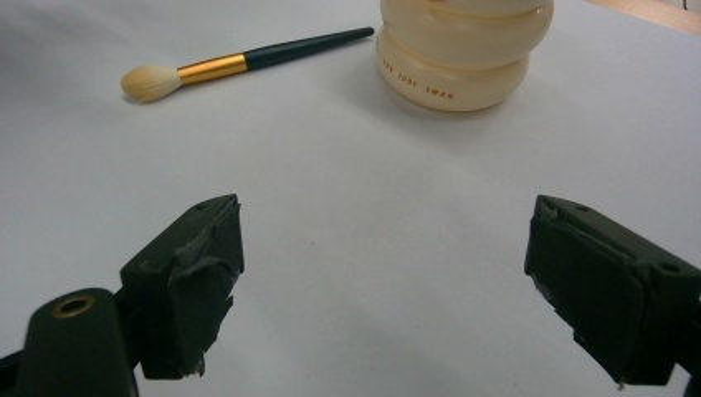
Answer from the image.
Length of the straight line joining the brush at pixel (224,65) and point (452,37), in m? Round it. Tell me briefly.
Roughly 0.15 meters in a straight line.
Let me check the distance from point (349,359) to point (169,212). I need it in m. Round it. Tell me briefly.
Somewhere around 0.12 meters.
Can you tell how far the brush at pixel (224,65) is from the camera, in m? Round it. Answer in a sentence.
The camera is 0.25 meters from the brush at pixel (224,65).
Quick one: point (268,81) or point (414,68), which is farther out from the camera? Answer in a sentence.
I'd go with point (268,81).
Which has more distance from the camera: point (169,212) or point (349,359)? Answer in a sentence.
Point (169,212) is further away.
